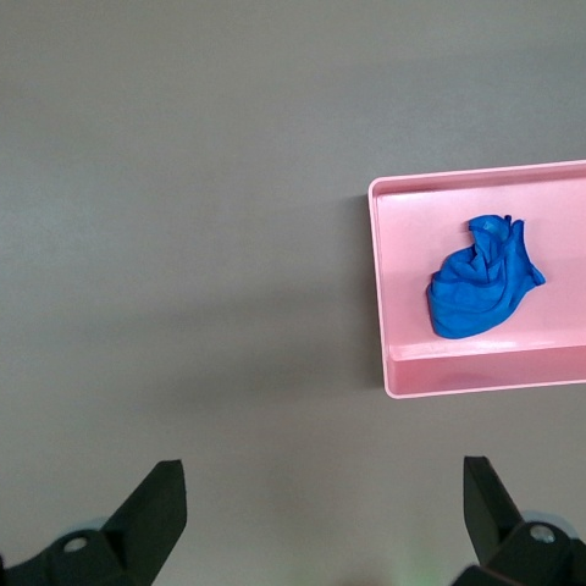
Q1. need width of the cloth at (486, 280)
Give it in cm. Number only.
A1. 10.3

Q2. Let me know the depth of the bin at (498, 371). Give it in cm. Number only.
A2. 56.7

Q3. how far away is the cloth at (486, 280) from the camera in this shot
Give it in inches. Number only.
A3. 22.6

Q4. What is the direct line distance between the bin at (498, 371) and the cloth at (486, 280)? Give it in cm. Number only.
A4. 11.1

